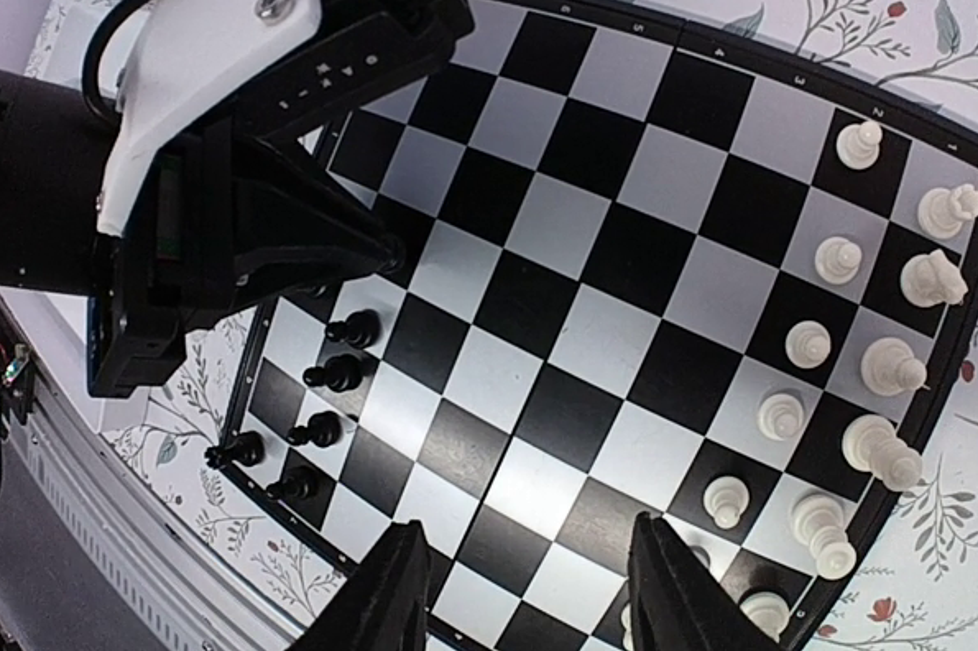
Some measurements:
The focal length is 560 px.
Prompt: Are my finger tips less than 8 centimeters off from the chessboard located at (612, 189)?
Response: no

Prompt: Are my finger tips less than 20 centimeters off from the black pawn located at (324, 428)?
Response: yes

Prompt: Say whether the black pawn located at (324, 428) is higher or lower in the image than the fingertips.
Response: higher

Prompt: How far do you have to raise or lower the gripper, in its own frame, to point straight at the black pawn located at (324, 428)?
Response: down: 7.6 centimeters

